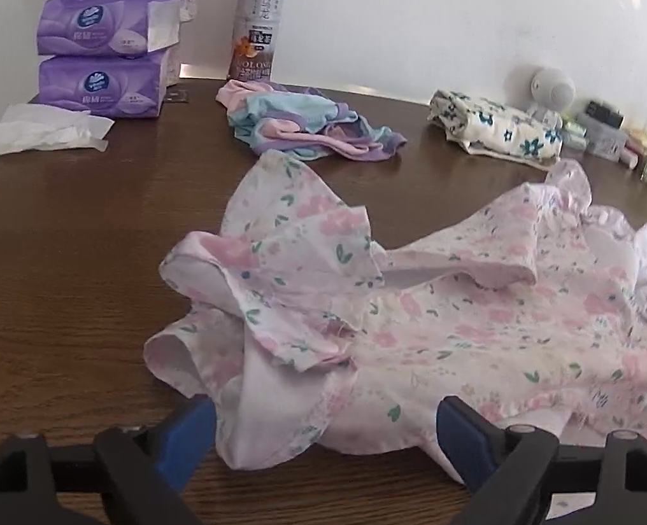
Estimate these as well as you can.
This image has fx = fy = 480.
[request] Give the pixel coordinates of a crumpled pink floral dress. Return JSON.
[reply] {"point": [430, 316]}
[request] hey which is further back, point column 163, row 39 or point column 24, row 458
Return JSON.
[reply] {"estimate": "point column 163, row 39"}
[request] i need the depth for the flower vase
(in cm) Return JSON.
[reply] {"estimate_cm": null}
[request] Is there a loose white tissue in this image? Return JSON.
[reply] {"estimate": true}
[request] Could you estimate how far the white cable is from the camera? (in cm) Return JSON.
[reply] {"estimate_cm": null}
